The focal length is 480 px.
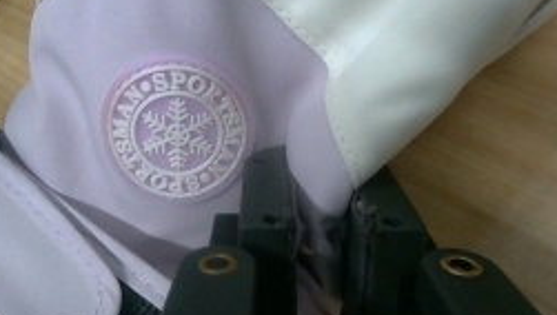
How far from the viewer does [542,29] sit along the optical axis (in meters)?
0.155

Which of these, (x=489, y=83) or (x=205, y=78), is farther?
(x=489, y=83)

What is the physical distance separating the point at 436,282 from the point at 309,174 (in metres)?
0.033

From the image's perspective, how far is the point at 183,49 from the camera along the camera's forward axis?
0.085 meters

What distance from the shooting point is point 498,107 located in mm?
148

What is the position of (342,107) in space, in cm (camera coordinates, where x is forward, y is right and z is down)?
(9.0, 1.2, -0.9)

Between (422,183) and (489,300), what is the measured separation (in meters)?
0.084

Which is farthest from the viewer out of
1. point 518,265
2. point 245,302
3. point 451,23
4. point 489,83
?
point 489,83

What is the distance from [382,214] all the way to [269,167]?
0.076ft

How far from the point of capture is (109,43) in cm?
8.6

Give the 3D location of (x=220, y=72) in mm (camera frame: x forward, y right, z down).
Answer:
(87, -10, -15)

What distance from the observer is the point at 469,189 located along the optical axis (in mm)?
141

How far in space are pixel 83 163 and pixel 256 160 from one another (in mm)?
33

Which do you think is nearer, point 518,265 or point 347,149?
point 347,149

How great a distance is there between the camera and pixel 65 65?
0.292ft

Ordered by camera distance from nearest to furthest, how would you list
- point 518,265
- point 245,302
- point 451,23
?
point 245,302 → point 451,23 → point 518,265

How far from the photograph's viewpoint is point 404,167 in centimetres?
14.9

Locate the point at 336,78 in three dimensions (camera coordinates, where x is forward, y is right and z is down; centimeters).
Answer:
(9.0, 1.1, -1.4)

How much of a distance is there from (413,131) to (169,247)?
5.2 cm

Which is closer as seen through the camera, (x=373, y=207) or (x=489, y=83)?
(x=373, y=207)

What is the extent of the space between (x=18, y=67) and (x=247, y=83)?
0.611 feet

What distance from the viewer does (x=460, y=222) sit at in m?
0.137

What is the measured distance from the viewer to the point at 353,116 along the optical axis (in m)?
0.089
